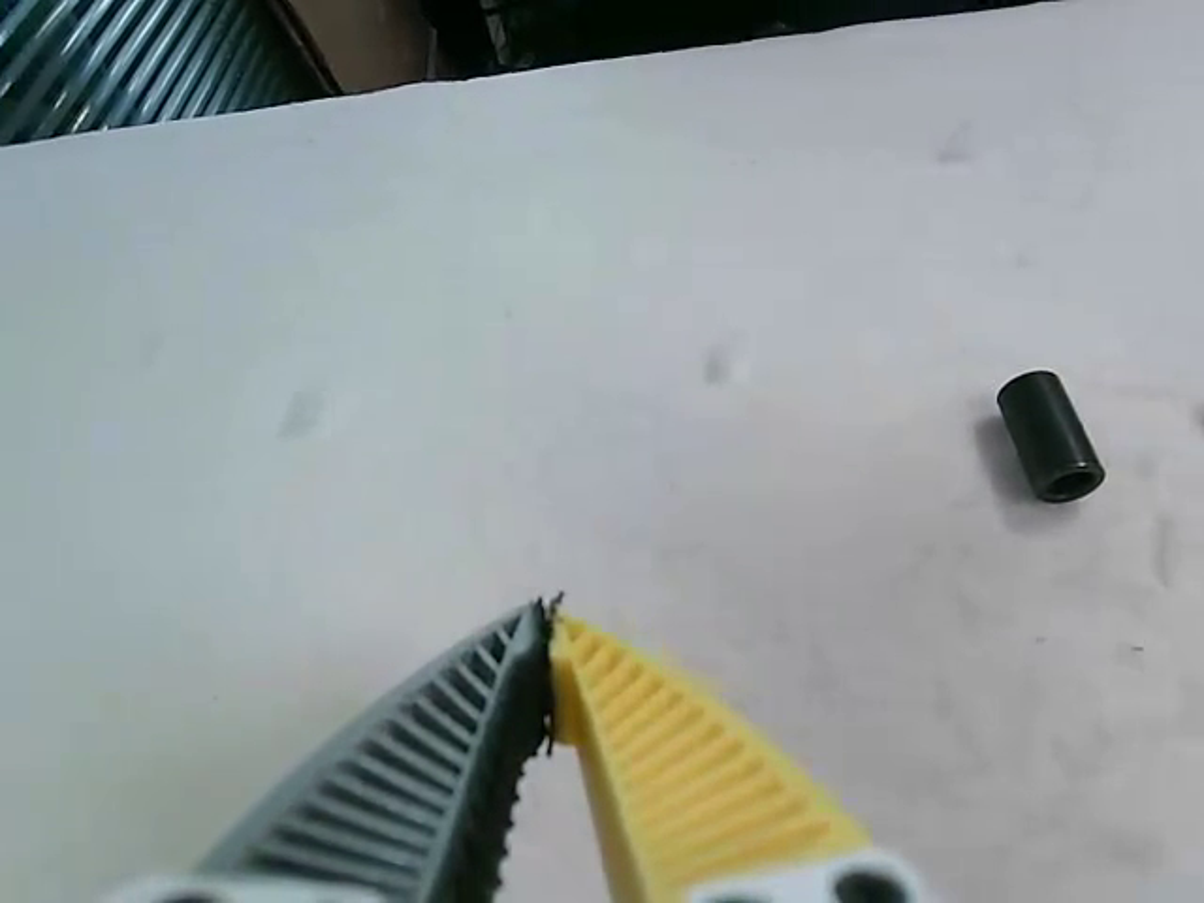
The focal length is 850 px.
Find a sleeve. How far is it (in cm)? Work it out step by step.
Location: (1052, 439)
Edge pixels: (1019, 377), (1077, 500)
Apparent size = √((1077 - 1019)² + (500 - 377)²) = 136 px
Actual size ≈ 3.7 cm
Depth = focal length × actual size / apparent size = 850 × 3.7 / 136 = 23.1 cm
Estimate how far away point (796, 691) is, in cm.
21.5
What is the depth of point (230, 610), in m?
0.256
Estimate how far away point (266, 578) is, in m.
0.260
